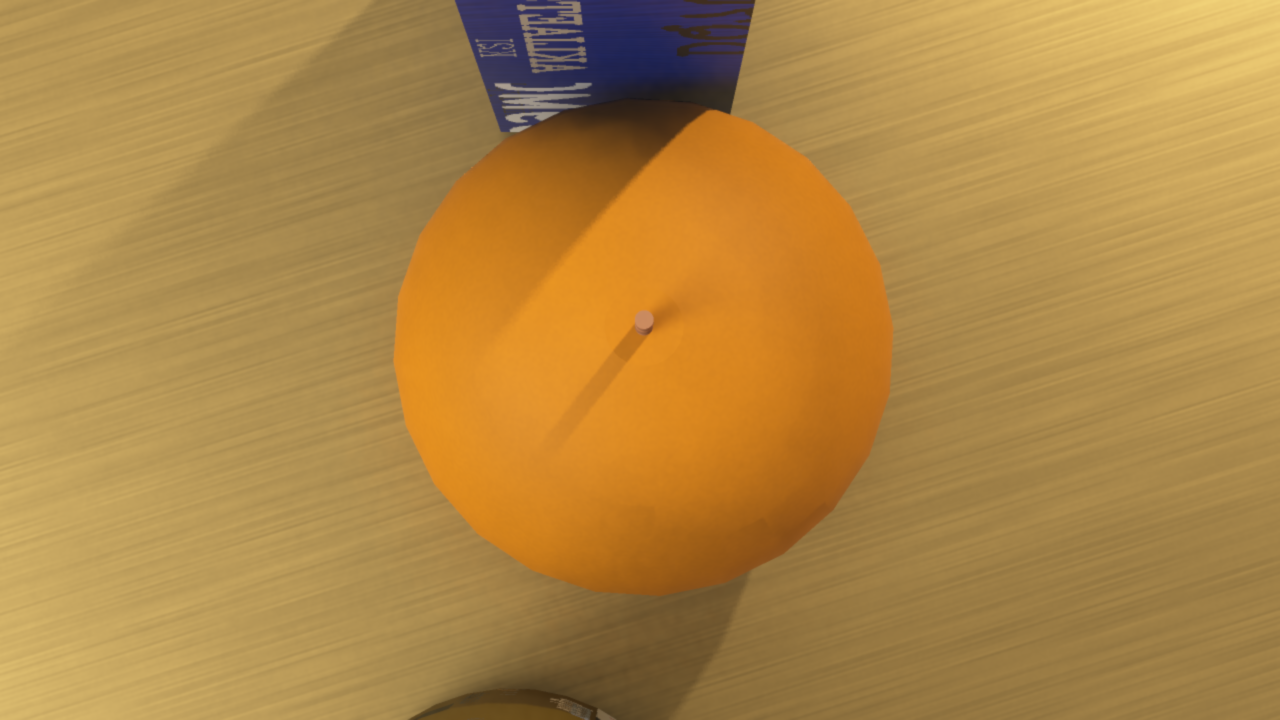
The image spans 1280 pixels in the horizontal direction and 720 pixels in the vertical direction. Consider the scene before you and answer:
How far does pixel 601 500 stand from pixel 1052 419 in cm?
9.9

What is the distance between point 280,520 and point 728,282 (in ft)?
0.346

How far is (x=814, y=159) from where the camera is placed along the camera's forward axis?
1.236ft

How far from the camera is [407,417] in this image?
331 millimetres

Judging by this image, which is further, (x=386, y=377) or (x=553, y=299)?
(x=386, y=377)

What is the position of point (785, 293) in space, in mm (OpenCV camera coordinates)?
(20, -9, 309)

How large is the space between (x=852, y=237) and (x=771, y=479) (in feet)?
0.128

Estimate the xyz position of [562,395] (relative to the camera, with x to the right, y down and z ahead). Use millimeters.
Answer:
(-11, 5, 305)

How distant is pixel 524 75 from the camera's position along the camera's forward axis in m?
0.329

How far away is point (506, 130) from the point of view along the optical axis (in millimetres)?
375

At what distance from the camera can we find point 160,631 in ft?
1.216

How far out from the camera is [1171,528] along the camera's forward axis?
1.221 feet

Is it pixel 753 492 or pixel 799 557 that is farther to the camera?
pixel 799 557

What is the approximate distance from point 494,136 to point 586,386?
3.36 inches

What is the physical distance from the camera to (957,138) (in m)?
0.377

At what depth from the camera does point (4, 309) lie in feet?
1.230

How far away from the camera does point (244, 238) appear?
37.6 cm

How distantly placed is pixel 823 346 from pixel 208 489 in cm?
11.8

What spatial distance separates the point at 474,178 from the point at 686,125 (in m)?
0.032

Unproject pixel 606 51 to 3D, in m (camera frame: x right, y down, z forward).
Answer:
(-0.005, -0.044, 0.313)
